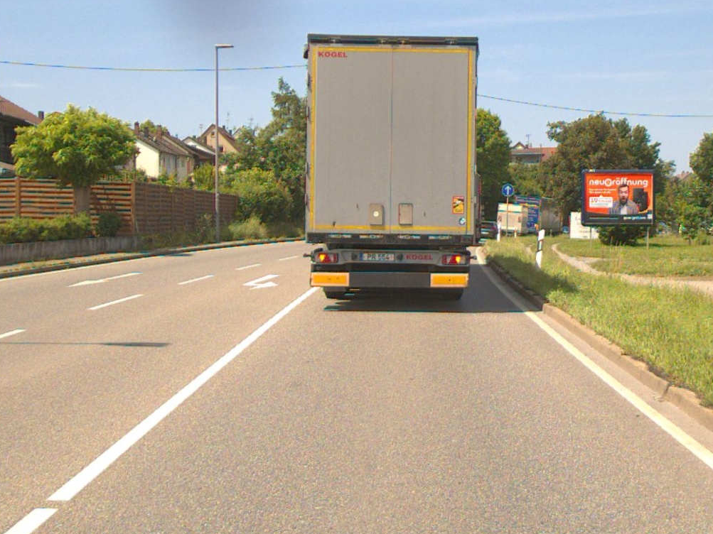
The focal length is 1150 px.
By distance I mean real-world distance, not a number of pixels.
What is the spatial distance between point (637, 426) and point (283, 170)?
58.2 meters

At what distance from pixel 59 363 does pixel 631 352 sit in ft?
18.6

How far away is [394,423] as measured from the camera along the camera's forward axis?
27.5ft

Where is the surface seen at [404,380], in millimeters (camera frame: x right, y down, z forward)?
(438, 972, 10330)

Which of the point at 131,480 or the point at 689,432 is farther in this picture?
the point at 689,432

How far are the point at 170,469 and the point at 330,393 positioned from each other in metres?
3.01

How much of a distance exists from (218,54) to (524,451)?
4395cm

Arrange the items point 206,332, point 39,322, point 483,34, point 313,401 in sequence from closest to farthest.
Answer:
1. point 313,401
2. point 206,332
3. point 39,322
4. point 483,34

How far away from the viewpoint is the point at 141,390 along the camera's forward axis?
9.88m

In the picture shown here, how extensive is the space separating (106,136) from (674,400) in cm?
2870

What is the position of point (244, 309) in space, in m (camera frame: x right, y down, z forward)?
(-1.68, 0.61, 17.49)

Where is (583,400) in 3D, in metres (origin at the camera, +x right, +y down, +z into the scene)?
(1.84, 1.03, 9.23)

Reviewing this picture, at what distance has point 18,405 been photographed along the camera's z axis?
30.0 ft

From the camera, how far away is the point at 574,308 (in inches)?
607

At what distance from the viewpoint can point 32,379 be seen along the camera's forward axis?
10557 millimetres

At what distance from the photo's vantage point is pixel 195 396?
957 cm

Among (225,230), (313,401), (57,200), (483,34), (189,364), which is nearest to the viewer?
(313,401)

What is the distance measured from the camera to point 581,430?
803 centimetres

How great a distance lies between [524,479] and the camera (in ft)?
21.7

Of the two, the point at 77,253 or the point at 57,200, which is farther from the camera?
the point at 57,200

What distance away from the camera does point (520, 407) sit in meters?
9.09

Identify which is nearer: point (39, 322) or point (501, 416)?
point (501, 416)

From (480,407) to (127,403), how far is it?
277 centimetres
